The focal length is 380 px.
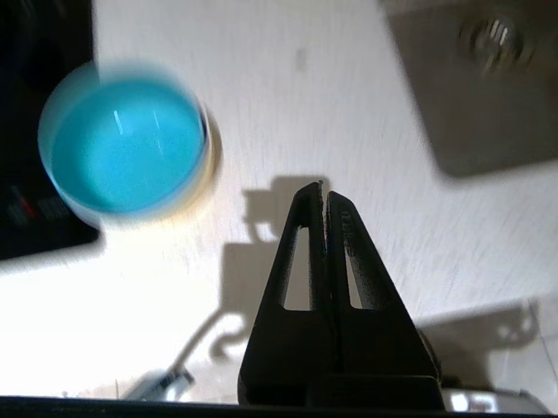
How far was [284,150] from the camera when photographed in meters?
0.333

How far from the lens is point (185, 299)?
11.67 inches

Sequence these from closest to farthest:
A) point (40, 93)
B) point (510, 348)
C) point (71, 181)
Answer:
point (71, 181), point (40, 93), point (510, 348)

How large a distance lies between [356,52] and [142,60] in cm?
20.7

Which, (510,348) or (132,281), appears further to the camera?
(510,348)

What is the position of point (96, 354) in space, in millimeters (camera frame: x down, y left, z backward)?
(112, 140, -290)

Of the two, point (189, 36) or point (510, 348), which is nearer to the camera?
point (189, 36)

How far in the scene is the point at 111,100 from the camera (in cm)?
29.5

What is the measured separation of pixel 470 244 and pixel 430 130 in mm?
103

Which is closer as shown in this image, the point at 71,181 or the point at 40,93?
the point at 71,181

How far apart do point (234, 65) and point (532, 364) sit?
1.079m

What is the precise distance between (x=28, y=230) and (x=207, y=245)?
15.4 cm

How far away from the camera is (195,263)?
304 mm

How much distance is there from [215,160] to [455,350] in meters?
0.931

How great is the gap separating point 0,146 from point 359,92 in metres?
0.331

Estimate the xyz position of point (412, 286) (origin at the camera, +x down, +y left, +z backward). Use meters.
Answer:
(0.059, -0.102, -0.287)

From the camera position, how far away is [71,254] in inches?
12.34

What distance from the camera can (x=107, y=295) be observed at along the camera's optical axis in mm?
302

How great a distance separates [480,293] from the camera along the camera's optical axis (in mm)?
281

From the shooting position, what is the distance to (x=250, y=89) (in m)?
0.356

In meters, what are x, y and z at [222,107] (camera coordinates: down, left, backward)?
(-0.094, 0.052, -0.352)

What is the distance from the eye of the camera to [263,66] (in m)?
0.364

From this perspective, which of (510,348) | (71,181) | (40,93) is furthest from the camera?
(510,348)
